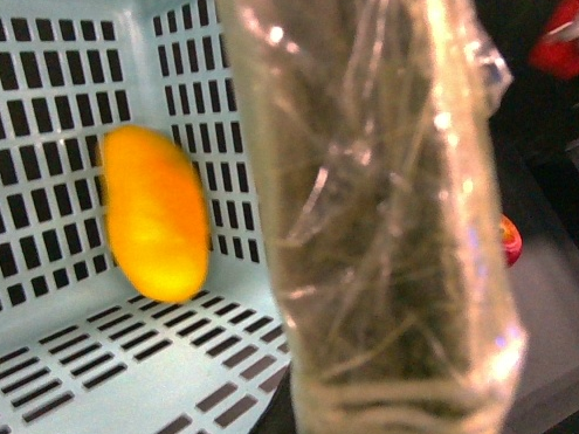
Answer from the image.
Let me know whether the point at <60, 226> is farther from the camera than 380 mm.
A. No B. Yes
A
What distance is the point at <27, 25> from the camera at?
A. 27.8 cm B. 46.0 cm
A
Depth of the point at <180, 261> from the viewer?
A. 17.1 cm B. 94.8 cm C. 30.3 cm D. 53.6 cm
C
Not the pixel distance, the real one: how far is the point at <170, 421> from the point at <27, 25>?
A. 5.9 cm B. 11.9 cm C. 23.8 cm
C
